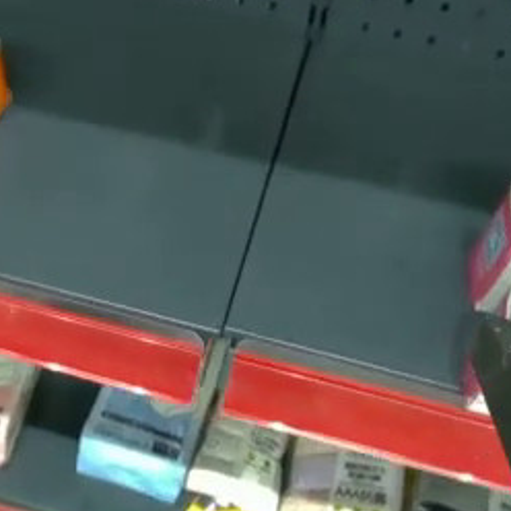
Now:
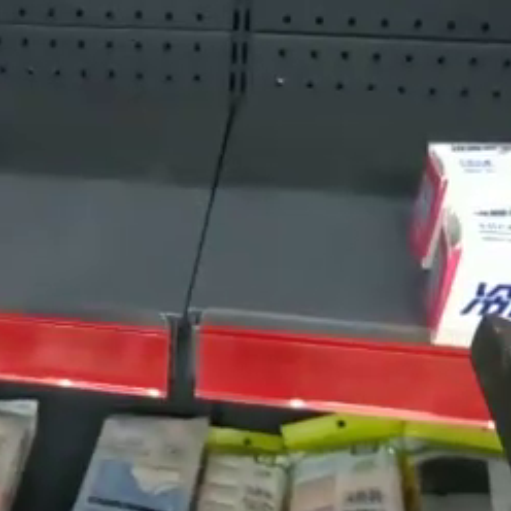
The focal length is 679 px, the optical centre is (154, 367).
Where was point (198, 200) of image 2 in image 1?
[252, 183]
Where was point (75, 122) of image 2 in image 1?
[131, 48]
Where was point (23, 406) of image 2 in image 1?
hidden
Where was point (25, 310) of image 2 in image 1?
[59, 305]
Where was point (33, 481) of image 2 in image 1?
[50, 382]
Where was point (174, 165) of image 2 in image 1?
[233, 127]
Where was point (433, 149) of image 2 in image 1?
out of view
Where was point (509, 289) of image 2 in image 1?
out of view
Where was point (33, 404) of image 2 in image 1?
hidden
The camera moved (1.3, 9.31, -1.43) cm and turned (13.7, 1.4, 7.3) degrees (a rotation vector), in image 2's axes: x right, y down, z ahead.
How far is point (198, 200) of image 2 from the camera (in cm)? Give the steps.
In image 1: (252, 183)
Lens distortion: small
Without the rotation = (252, 183) rotated by (-13.7, -1.4, -7.3) degrees = (219, 340)
Shift in y = 340 − 200 = 140 px
Pixels from centre = 340 − 367 = -27 px
Depth = (focal length × move down − pixels from centre × move ahead) ÷ shift = (679 × 9.31 − (-27) × (-1.43)) ÷ 140 = (6321.49 − 38.61) ÷ 140 = 6282.88 ÷ 140 = 44.9 cm
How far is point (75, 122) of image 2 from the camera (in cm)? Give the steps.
In image 1: (131, 48)
Lens distortion: small
Without the rotation = (131, 48) rotated by (-13.7, -1.4, -7.3) degrees = (89, 235)
Shift in y = 235 − 122 = 113 px
Pixels from centre = 235 − 367 = -132 px
Depth = (focal length × move down − pixels from centre × move ahead) ÷ shift = (679 × 9.31 − (-132) × (-1.43)) ÷ 113 = (6321.49 − 188.76) ÷ 113 = 6132.73 ÷ 113 = 54.3 cm
